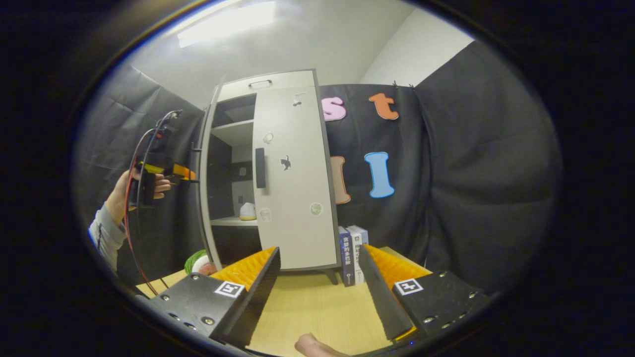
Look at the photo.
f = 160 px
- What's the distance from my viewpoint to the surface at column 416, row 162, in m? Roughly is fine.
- 0.89 m
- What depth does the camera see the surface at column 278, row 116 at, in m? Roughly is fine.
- 0.54 m
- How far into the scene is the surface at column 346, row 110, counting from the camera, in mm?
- 970 mm
